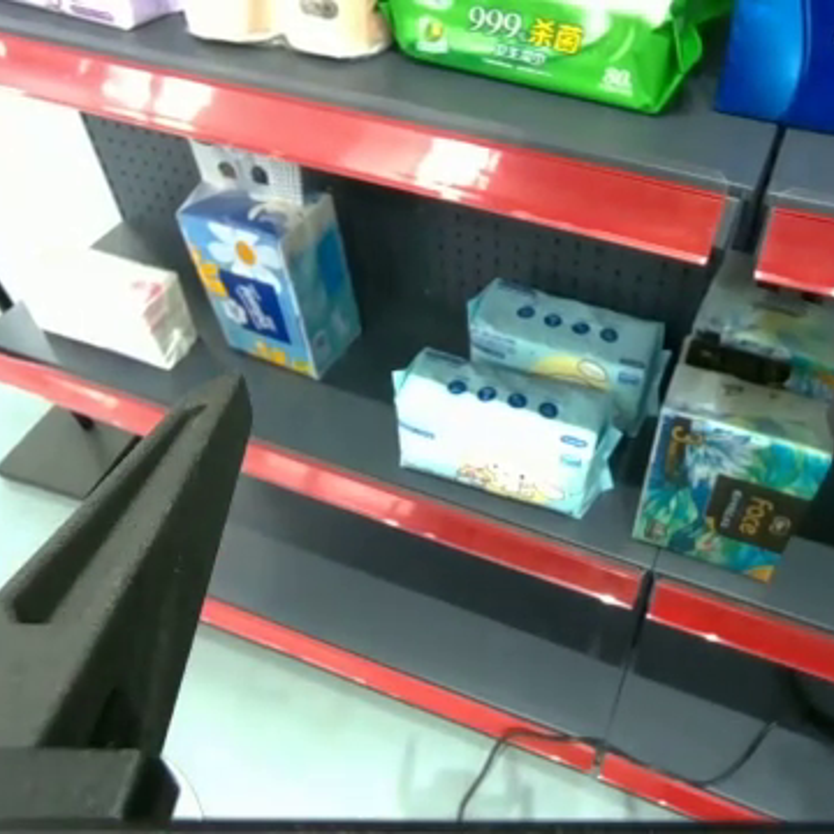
The width across the teal patterned box at (744,443) works out to 12.7 cm.
The width of the blue box at (265,244) is 15.2 cm.
Comparing how far the blue box at (265,244) and the green tissue pack at (605,49) are from the camera, the farther is the blue box.
Judging by eye, the teal patterned box at (744,443) is 57.5 cm from the camera.
